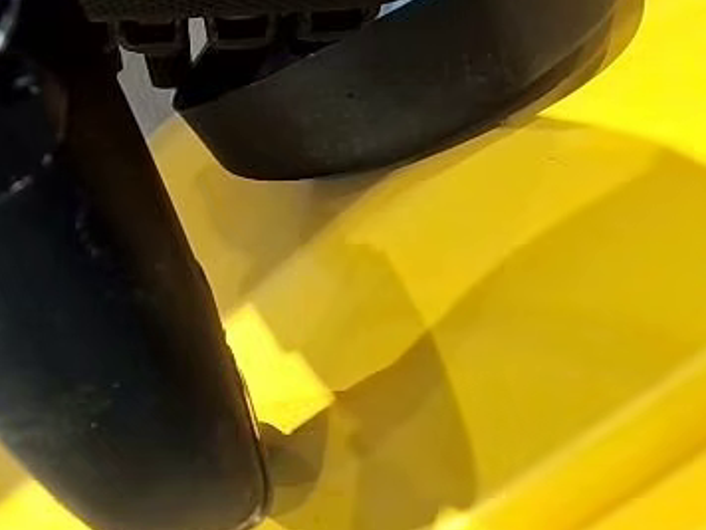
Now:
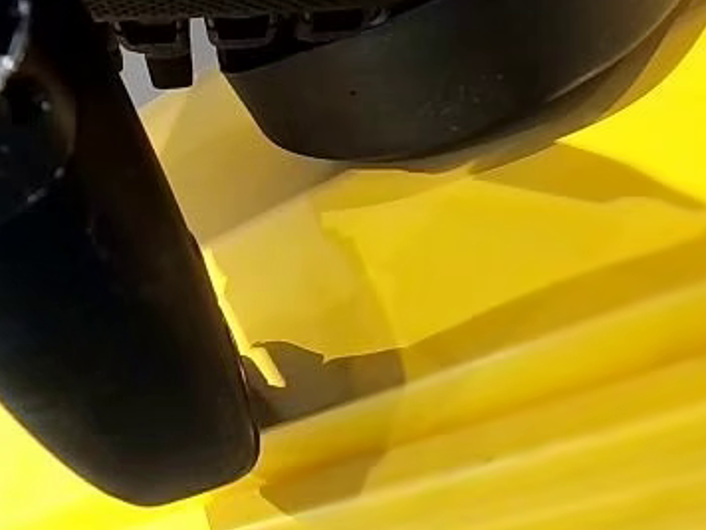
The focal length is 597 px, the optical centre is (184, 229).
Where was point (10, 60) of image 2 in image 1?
moved
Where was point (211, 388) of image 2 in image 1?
on the gripper
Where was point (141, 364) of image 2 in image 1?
on the gripper
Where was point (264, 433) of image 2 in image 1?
on the gripper
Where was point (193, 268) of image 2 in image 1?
on the gripper
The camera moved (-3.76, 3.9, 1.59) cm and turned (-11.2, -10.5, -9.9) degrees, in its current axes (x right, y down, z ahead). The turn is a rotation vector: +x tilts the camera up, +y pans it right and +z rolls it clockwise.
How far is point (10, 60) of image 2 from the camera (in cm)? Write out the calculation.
Match in image 1: it moved, so can't triangulate
Depth ~ 5.3 cm
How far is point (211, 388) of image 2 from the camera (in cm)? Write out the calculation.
Match in image 1: it moves with the camera, so can't triangulate
Depth ~ 7.4 cm
